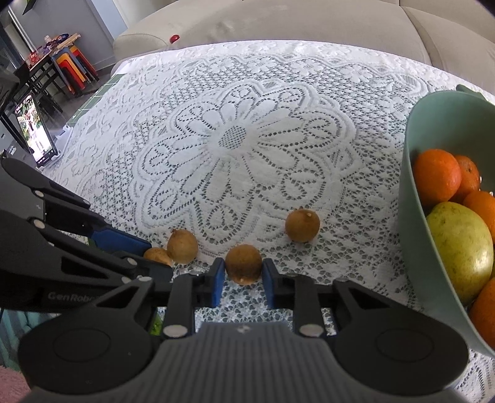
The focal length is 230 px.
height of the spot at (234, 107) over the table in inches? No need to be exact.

Approximately 0 inches

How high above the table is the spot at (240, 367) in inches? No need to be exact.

Approximately 5 inches

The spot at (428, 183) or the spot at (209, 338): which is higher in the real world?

The spot at (209, 338)

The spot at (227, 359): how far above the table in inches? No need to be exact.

Approximately 5 inches

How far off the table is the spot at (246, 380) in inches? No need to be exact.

Approximately 5 inches

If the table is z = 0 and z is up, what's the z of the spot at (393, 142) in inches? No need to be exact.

Approximately 0 inches

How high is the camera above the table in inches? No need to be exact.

Approximately 7 inches

